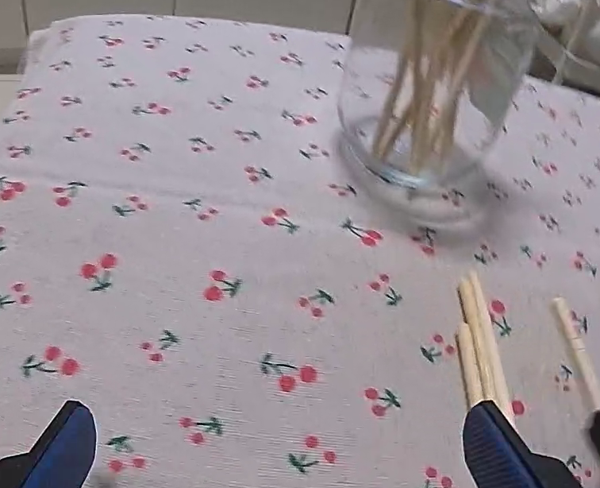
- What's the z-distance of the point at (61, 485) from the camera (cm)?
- 8 cm.
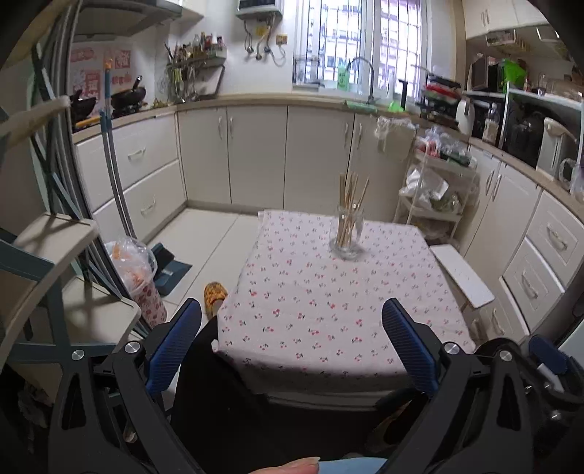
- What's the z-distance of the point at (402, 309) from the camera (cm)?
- 10 cm.
